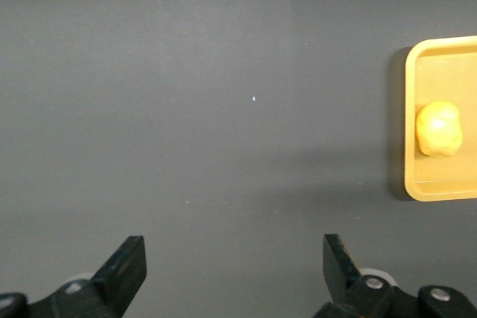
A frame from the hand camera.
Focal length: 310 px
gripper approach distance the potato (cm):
30.7
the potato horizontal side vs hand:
right
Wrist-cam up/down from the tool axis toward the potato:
up
